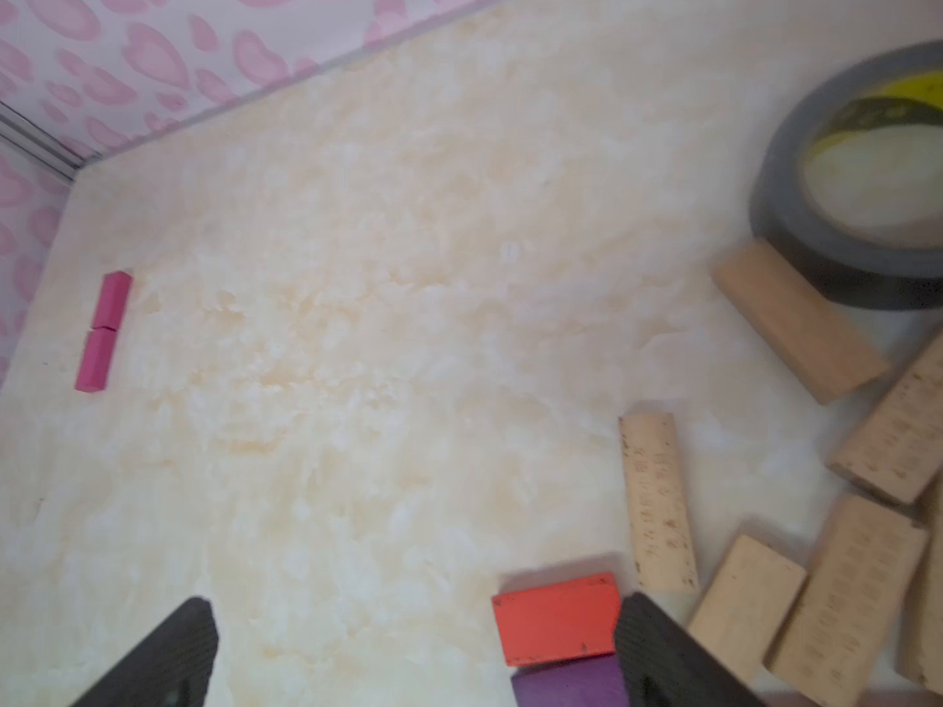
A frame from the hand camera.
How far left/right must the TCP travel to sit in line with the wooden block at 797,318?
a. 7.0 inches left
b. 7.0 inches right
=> b
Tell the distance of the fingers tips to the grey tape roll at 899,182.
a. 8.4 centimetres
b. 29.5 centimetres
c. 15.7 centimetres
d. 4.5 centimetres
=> b
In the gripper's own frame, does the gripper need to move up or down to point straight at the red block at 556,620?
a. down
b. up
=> a
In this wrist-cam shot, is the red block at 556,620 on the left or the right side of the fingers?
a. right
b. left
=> a
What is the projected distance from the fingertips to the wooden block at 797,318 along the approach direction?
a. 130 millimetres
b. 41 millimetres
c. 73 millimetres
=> a
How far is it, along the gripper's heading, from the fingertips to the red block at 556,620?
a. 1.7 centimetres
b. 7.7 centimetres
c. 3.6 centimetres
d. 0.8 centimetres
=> b
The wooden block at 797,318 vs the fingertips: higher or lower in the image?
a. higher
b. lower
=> a
